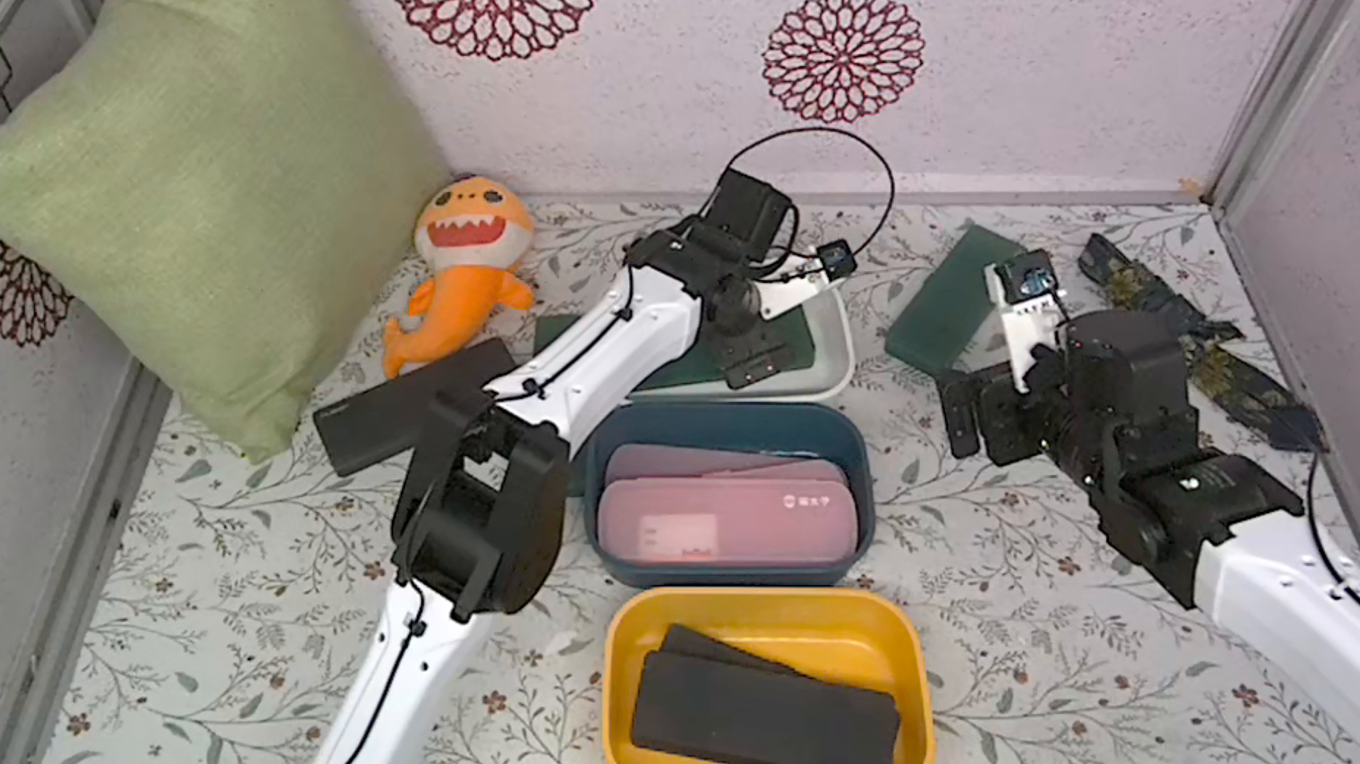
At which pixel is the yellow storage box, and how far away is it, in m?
(718, 697), 0.834 m
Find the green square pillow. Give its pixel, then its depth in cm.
(211, 148), 59.3 cm
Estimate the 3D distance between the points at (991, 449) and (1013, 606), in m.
0.240
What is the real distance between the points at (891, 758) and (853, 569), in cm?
16.4
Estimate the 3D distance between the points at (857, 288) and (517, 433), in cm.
59.0
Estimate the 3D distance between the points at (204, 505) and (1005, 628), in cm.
71.6
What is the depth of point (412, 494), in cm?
67.3
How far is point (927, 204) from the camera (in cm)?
123.9
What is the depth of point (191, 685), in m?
0.889
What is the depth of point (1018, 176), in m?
1.275
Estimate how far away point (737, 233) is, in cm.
85.5
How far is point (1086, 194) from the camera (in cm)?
127.8
